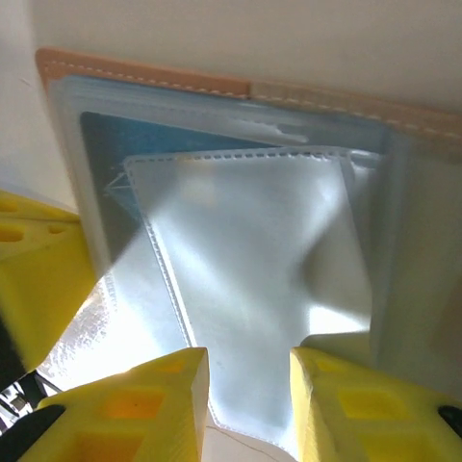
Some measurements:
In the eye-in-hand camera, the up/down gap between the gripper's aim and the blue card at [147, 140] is 52 mm up.
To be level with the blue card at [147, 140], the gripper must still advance 19 mm.
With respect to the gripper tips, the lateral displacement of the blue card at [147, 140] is 24 mm left.
